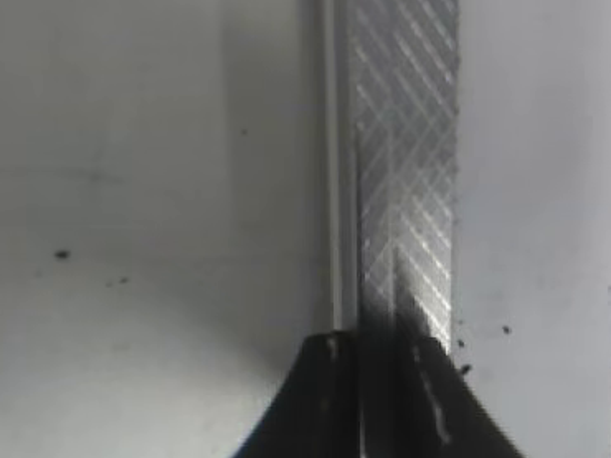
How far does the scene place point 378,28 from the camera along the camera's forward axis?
0.328ft

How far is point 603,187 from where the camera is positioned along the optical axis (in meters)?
0.12

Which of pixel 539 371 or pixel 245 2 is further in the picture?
pixel 539 371

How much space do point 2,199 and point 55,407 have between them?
3.0 centimetres

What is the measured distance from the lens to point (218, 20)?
10.5cm

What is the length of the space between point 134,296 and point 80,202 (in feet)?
0.05

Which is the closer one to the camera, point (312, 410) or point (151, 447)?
point (312, 410)

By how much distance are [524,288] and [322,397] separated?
0.04 m

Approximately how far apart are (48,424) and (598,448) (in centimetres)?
8.7

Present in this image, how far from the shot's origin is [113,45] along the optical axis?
103 millimetres

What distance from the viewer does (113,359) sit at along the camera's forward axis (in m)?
0.12

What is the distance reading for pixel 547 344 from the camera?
0.418 ft

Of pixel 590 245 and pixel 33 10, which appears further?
pixel 590 245

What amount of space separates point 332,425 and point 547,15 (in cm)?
6.3

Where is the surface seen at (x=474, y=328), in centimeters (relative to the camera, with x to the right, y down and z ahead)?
(2.6, 1.5, 12.3)

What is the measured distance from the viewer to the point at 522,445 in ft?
0.43

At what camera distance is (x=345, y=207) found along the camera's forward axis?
0.11 m

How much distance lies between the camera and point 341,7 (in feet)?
0.33

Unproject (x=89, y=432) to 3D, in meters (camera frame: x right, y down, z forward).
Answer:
(-0.030, 0.028, 0.118)

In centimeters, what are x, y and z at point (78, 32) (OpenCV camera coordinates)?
(-2.8, -2.4, 10.1)

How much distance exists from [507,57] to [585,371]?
5.3 cm
